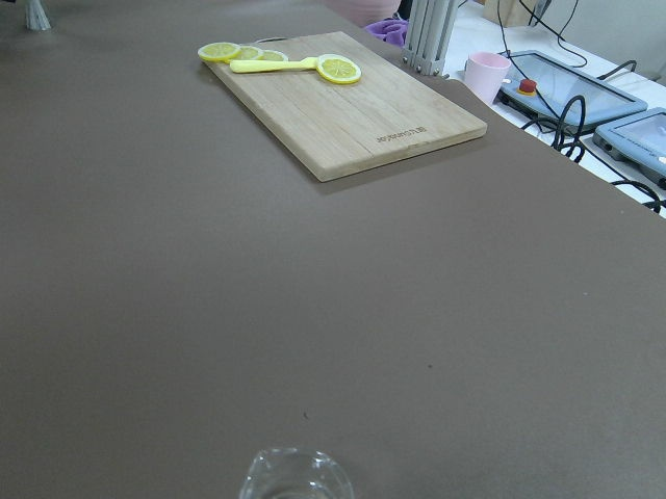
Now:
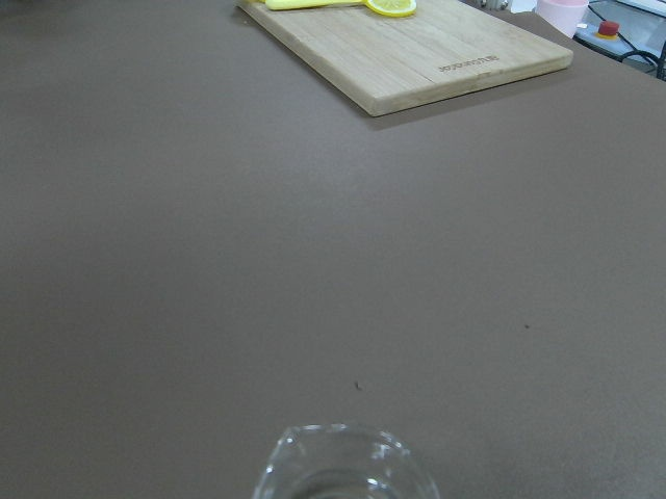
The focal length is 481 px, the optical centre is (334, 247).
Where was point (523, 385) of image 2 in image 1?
[424, 411]
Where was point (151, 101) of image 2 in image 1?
[131, 163]
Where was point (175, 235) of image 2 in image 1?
[160, 292]
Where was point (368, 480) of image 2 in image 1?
[310, 483]
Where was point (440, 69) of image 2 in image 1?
[378, 139]
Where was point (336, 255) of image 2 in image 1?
[290, 309]
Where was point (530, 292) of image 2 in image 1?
[435, 339]
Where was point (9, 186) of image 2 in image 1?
[14, 247]
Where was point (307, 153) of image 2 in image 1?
[267, 216]
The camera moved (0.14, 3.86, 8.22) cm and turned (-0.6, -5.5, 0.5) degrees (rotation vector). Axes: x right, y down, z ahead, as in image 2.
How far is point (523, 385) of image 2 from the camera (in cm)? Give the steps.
In image 1: (424, 411)
Lens distortion: small
Without the rotation = (424, 411) rotated by (0.6, 5.5, -0.5) degrees = (474, 408)
Parallax in x = 474 − 523 = -49 px
Pixels from centre = 474 − 334 = 140 px
Depth = (focal length × move right − pixels from centre × move ahead) ÷ parallax = (481 × 0.14 − 140 × 8.22) ÷ (-49) = (67.34 − 1150.8) ÷ (-49) = -1083.46 ÷ (-49) = 22.1 cm
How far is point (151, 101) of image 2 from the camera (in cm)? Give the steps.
In image 1: (131, 163)
Lens distortion: small
Without the rotation = (131, 163) rotated by (0.6, 5.5, -0.5) degrees = (182, 162)
Parallax in y = 162 − 101 = 61 px
Pixels from centre = 162 − 247 = -85 px
Depth = (focal length × move down − pixels from centre × move ahead) ÷ parallax = (481 × 3.86 − (-85) × 8.22) ÷ 61 = (1856.66 − (-698.7)) ÷ 61 = 2555.36 ÷ 61 = 41.9 cm
